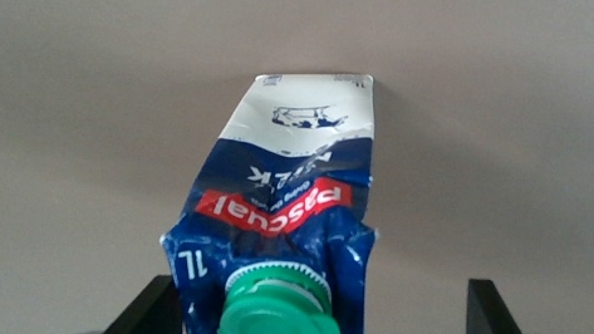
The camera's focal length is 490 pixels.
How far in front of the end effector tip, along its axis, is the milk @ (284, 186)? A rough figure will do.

2 centimeters

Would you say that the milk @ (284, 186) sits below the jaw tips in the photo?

no

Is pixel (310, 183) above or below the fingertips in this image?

above

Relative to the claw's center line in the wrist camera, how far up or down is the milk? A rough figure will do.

3 centimeters up

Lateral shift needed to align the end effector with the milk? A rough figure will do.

2 centimeters left

